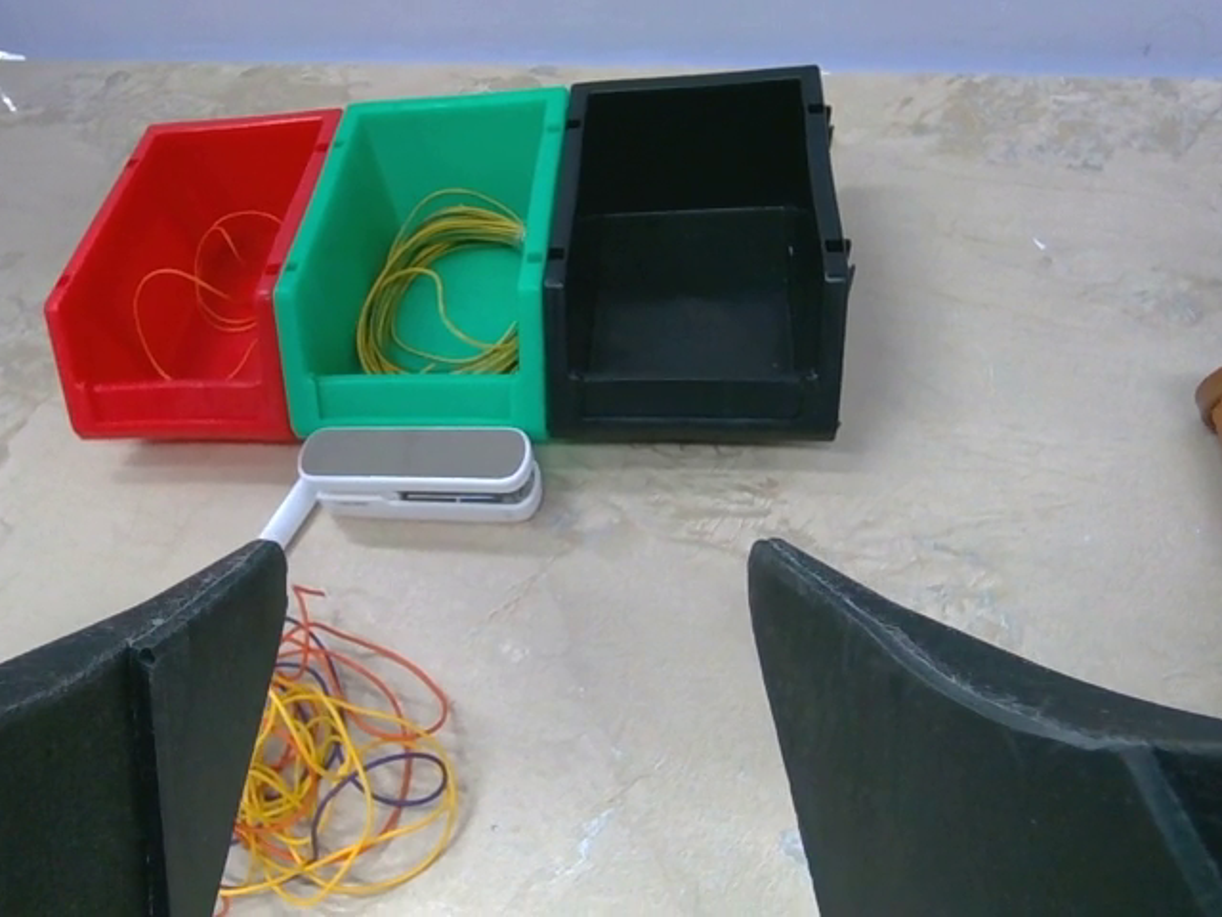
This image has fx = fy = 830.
Question: How wide should I open the fingers to get around the black bin @ x=695, y=285?
A) 6 centimetres
B) 12 centimetres
C) 3 centimetres
Answer: B

Question: What distance is the black bin @ x=695, y=285 from the camera at?
A) 43 centimetres
B) 23 centimetres
Answer: A

